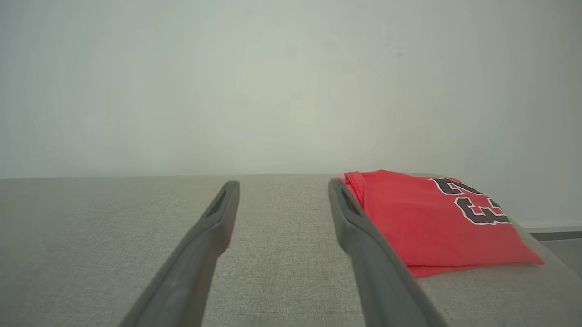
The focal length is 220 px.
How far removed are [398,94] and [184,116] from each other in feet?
1.627

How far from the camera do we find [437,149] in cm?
54.3

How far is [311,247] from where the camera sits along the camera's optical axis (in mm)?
251

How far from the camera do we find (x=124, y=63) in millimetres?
467

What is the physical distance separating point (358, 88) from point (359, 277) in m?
0.490

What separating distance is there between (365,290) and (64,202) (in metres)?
0.463

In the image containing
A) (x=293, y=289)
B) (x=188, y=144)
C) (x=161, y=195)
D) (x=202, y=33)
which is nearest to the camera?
(x=293, y=289)

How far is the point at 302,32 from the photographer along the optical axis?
17.25 inches

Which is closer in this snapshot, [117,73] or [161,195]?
[161,195]

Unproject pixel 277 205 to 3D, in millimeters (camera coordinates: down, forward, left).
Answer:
(37, 324, 23)

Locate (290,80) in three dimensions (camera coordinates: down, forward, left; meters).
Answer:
(-0.217, 0.479, 0.004)

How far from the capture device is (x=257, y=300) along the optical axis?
198 mm

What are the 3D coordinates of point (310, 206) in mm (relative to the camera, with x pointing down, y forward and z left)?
(39, 319, -26)

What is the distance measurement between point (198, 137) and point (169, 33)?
0.728 ft

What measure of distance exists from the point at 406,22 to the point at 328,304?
51.7 centimetres

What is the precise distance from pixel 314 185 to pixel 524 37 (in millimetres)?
536

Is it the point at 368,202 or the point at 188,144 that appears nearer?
the point at 368,202

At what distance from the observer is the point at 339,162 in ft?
1.855

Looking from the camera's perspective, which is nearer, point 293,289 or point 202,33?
point 293,289

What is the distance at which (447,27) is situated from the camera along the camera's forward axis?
424 mm

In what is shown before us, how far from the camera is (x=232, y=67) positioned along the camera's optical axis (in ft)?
1.539

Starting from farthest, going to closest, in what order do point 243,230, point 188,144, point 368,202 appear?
1. point 188,144
2. point 243,230
3. point 368,202

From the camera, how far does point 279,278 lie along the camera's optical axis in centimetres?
21.8
